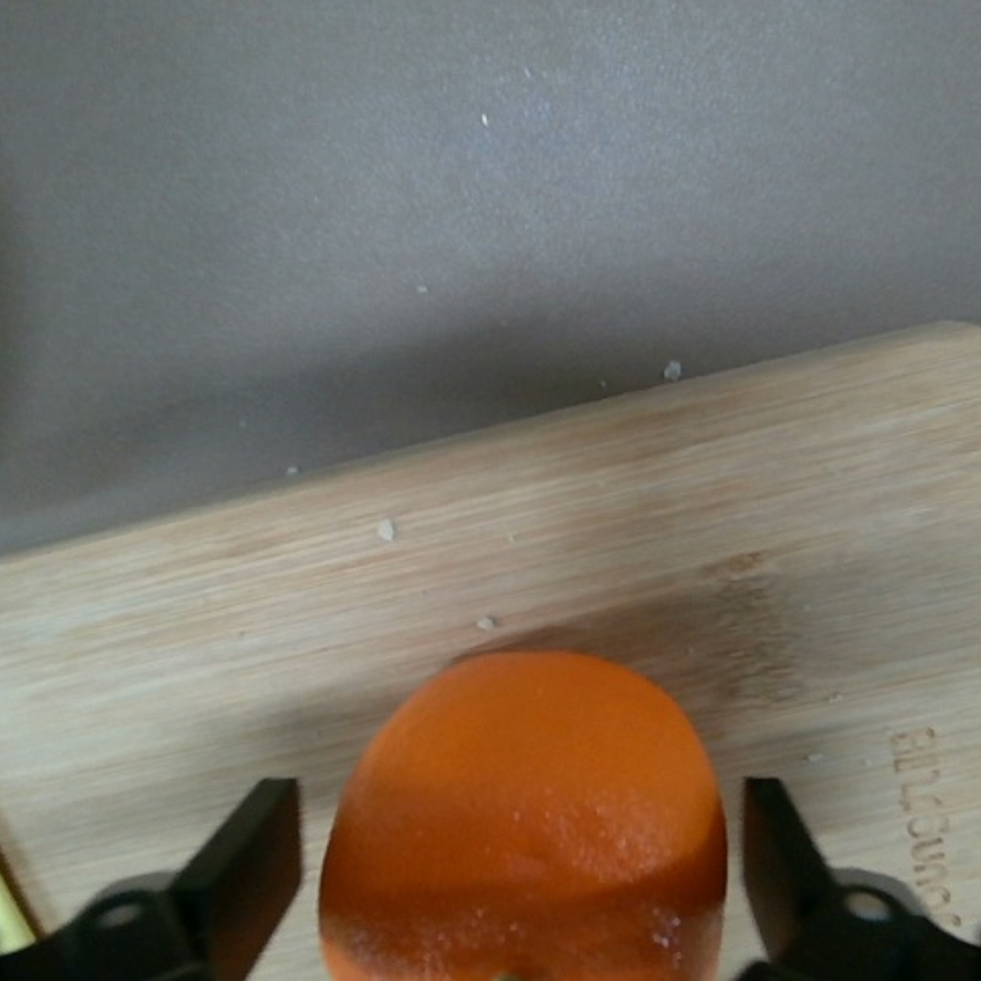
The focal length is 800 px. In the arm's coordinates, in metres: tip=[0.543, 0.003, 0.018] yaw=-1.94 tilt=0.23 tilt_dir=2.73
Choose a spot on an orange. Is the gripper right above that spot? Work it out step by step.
Orange: at (526, 810)
Where the gripper would land: (529, 729)
Gap right in the image ≈ 0.004 m
Gap up in the image ≈ 0.027 m, ignoring height (the point only appears below the landing spot because of the viewpoint)
Image right, in the arm's axes = (cos(yaw), sin(yaw)) = (cos(-1.94), sin(-1.94)) = (-0.361, -0.933)
Image up, in the arm's axes = (-sin(yaw), cos(yaw)) = (0.933, -0.361)
Move = gap right × image right + gap up × image up = 0.004 × (-0.361, -0.933) + 0.027 × (0.933, -0.361) = (0.024, -0.013) m
Goal = tip + move = (0.543, 0.003) + (0.024, -0.013) = (0.567, -0.010) m
Length of the move = √(0.024² + (-0.013)²) = 0.027 m
Lined up (within 0.02 m)? 0.027 ≥ 0.02, so no
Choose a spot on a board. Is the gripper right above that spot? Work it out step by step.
Board: at (728, 552)
Where the gripper would land: (529, 729)
Gap right in the image ≈ 0.044 m
Gap up in the image ≈ 0.048 m
Image right, in the arm's axes = (cos(yaw), sin(yaw)) = (cos(-1.94), sin(-1.94)) = (-0.361, -0.933)
Image up, in the arm's axes = (-sin(yaw), cos(yaw)) = (0.933, -0.361)
Move = gap right × image right + gap up × image up = 0.044 × (-0.361, -0.933) + 0.048 × (0.933, -0.361) = (0.029, -0.058) m
Goal = tip + move = (0.543, 0.003) + (0.029, -0.058) = (0.572, -0.055) m
Length of the move = √(0.029² + (-0.058)²) = 0.065 m
Lined up (within 0.02 m)? 0.065 ≥ 0.02, so no
